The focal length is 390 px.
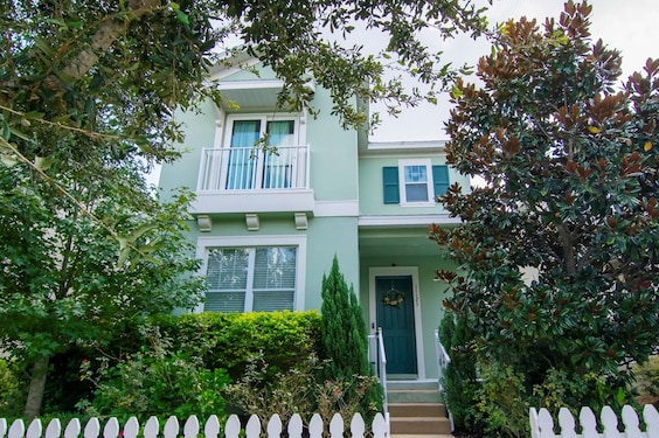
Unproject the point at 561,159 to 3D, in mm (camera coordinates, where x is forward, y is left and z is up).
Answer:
(4440, -2700, 691)

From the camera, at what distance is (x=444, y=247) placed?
508cm

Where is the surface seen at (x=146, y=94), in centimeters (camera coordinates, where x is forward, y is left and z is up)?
(345, 159, 109)

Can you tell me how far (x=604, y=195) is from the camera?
12.6 feet

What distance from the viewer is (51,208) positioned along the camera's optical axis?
16.8 feet

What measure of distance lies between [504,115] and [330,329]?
3924 millimetres

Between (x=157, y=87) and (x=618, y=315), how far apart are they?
4806mm

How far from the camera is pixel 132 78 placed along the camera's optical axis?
324cm

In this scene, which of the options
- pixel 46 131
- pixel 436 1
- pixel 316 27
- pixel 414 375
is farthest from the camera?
pixel 414 375

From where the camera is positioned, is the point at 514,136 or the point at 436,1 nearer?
the point at 436,1

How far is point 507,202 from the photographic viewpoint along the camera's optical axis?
4.62 metres

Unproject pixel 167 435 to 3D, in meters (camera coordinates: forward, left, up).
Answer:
(2.93, 1.20, -1.62)

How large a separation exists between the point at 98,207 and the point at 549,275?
6.00 m

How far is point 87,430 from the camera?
116 inches

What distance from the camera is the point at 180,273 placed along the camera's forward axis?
624 cm

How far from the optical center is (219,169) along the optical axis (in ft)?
27.7

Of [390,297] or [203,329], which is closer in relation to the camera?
[203,329]

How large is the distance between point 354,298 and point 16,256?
183 inches

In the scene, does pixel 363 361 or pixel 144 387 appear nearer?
pixel 144 387

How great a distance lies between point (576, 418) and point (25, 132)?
548cm

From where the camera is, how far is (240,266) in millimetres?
7839

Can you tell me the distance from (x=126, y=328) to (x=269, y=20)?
5059 millimetres

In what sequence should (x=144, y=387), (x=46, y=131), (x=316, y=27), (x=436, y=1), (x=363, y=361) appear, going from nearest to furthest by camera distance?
(x=46, y=131)
(x=436, y=1)
(x=316, y=27)
(x=144, y=387)
(x=363, y=361)
